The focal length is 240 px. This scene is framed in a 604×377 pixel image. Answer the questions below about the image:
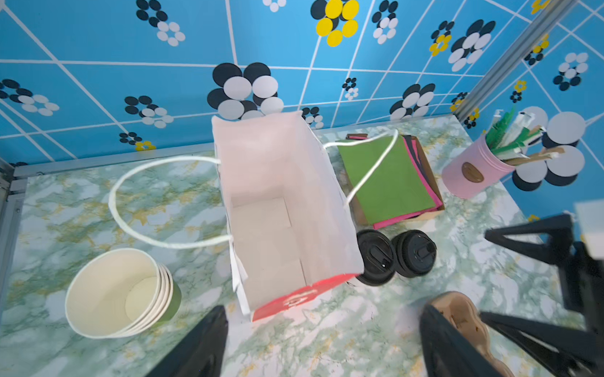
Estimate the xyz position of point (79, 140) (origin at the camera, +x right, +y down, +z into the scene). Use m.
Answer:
(-0.434, -0.090, 0.511)

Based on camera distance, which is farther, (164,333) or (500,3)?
(500,3)

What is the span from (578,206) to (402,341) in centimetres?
38.9

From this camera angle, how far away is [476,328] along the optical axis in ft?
1.408

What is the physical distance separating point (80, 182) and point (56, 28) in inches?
10.26

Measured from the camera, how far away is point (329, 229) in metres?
0.324

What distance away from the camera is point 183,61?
43.5cm

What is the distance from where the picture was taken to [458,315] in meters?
0.455

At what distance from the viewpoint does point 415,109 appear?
0.745 metres

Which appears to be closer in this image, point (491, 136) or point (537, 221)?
point (537, 221)

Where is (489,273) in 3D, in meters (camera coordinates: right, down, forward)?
(0.448, 0.190, 0.549)

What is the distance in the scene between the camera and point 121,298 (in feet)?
1.219

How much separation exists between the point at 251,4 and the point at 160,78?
206 mm

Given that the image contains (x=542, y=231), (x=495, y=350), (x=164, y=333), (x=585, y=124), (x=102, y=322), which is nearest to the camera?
(x=542, y=231)

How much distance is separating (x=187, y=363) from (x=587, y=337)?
0.276 meters

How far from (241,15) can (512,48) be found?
0.735m

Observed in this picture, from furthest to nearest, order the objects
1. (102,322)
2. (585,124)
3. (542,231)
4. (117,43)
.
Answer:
(585,124)
(117,43)
(102,322)
(542,231)

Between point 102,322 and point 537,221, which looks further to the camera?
point 102,322

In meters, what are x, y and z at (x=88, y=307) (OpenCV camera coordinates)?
(-0.236, 0.123, 0.298)

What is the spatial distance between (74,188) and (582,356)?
728 millimetres

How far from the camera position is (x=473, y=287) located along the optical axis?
53.0 cm

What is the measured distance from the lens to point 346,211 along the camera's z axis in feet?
0.893

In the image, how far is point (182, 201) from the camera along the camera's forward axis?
519 mm
